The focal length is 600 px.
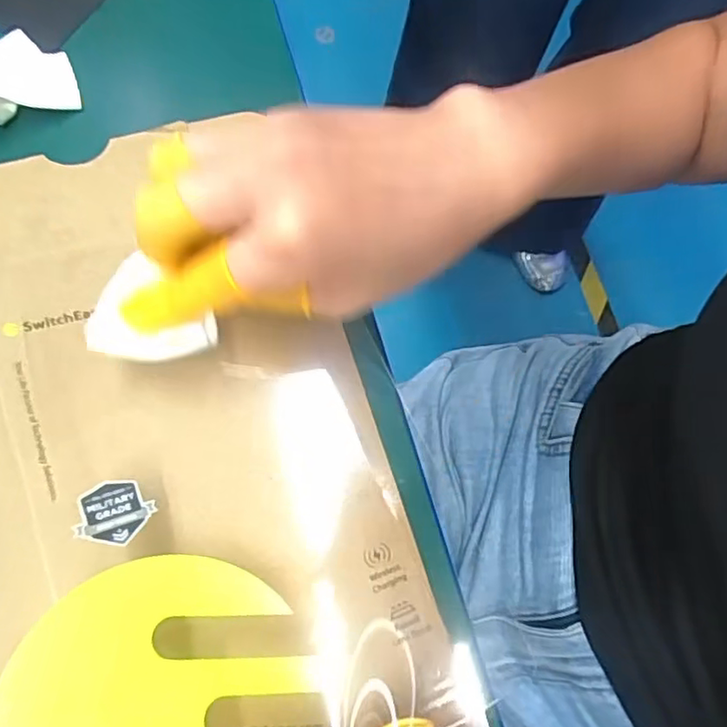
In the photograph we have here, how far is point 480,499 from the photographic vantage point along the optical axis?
0.410 metres

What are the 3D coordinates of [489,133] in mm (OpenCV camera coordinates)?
(45, -82, 221)

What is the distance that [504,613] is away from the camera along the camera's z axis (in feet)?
1.232

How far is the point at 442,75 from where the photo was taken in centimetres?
68.5

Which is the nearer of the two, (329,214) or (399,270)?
(329,214)

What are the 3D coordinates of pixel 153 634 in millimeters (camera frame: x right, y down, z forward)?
(-67, 87, 188)

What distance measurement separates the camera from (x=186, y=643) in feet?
0.622

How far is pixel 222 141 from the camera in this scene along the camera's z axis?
196 millimetres

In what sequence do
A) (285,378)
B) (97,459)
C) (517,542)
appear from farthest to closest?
(517,542), (285,378), (97,459)

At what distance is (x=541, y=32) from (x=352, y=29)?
95.0 cm

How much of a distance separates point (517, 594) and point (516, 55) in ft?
1.818

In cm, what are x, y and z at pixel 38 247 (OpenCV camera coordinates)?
(-14.7, -5.2, 26.6)

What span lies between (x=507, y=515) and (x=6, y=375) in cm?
29.7

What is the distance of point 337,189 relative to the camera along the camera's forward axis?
0.622ft

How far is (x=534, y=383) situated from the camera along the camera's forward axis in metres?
0.426

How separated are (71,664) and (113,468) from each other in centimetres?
8.1

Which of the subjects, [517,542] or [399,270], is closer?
[399,270]

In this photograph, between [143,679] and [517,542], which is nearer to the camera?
[143,679]

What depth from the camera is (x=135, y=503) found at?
0.672ft

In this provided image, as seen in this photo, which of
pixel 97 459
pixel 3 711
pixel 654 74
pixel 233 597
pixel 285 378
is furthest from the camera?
pixel 654 74

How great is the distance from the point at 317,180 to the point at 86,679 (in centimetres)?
16.7

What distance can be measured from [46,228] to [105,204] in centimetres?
2.9

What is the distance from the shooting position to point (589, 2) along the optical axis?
70.2 centimetres
